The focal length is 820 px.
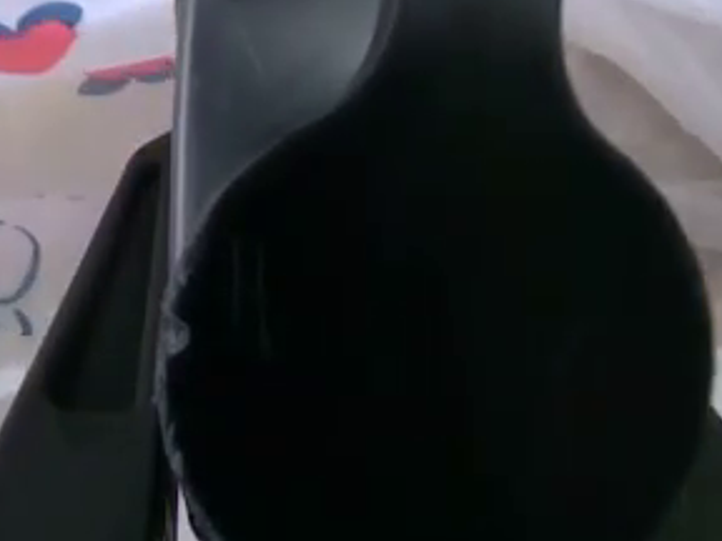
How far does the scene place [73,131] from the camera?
20.9cm

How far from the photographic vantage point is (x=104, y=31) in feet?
0.538

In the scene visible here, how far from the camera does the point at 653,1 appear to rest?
184 millimetres

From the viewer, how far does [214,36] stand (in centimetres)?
7.0

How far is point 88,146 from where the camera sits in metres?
0.214
